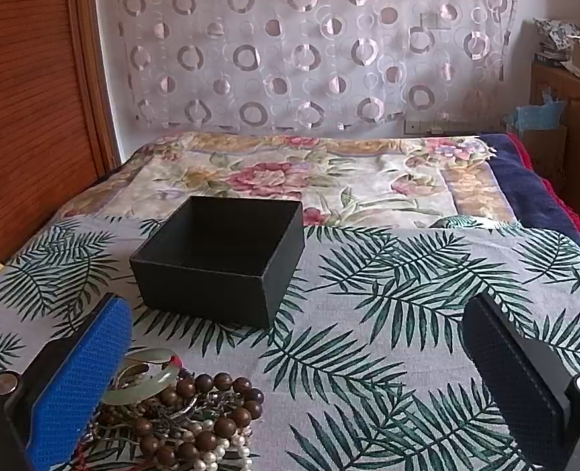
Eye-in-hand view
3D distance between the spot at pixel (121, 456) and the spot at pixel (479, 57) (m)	2.24
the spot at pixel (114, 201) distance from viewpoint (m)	1.10
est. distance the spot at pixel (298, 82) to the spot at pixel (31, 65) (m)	1.43
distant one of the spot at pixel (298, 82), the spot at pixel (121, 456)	spot at pixel (298, 82)
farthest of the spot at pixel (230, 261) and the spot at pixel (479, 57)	spot at pixel (479, 57)
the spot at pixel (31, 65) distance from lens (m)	0.99
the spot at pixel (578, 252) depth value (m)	0.36
